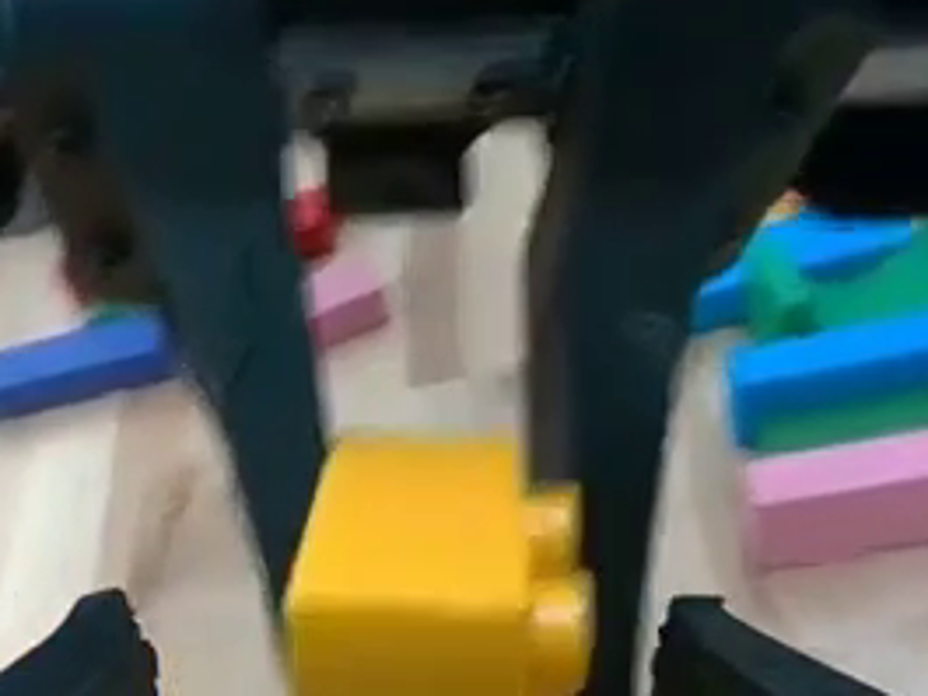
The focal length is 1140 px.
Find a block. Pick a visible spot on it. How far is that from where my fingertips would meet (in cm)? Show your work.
Where the fingertips would meet: at (409, 646), depth ≈ 11.0 cm
Block: at (439, 659), depth ≈ 8.9 cm
Forward = object depth - fingertip depth = 8.9 - 11.0 = -2.1 cm
Right of the fingertips ≈ 0.0 cm
Down from the fingertips ≈ -0.3 cm
Total distance = sqrt(forward^2 + right^2 + down^2) = sqrt((-2.1)^2 + 0.0^2 + (-0.3)^2) = 2.1 cm
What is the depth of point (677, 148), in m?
0.118
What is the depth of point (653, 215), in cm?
11.8
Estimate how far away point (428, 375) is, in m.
0.362
